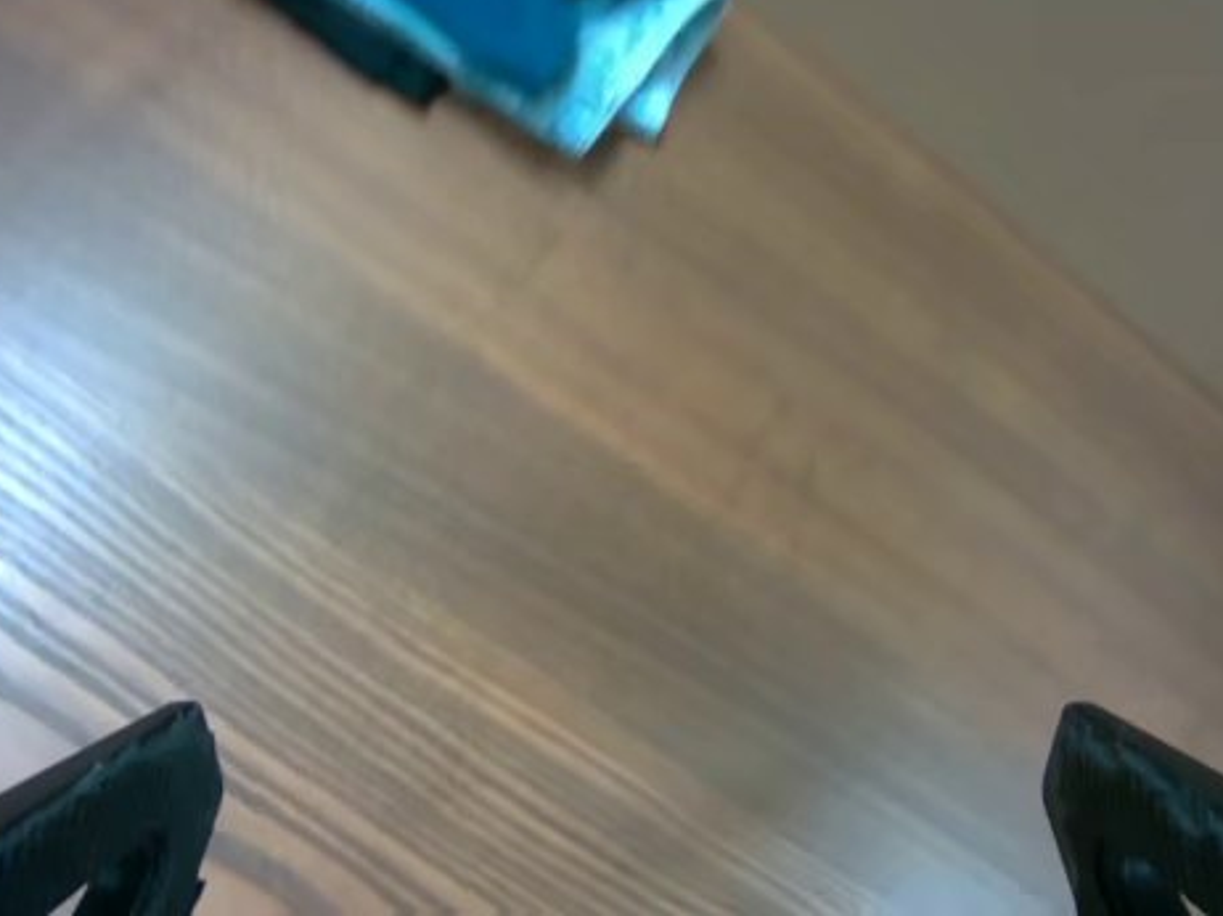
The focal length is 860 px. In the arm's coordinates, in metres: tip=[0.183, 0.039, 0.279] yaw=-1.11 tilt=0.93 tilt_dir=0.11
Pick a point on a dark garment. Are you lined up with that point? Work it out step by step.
Dark garment: at (498, 3)
Spot straight below the gripper: (327, 784)
Gap right in the picture ≈ 0.025 m
Gap up in the picture ≈ 0.382 m
Picture right, in the arm's axes = (cos(yaw), sin(yaw)) = (cos(-1.11), sin(-1.11)) = (0.445, -0.896)
Picture up, in the arm's axes = (-sin(yaw), cos(yaw)) = (0.896, 0.445)
Move = gap right × picture right + gap up × picture up = 0.025 × (0.445, -0.896) + 0.382 × (0.896, 0.445) = (0.353, 0.148) m
Target = tip + move = (0.183, 0.039) + (0.353, 0.148) = (0.536, 0.187) m
Length of the move = √(0.353² + 0.148²) = 0.383 m
Lined up (within 0.02 m)? 0.383 ≥ 0.02, so no
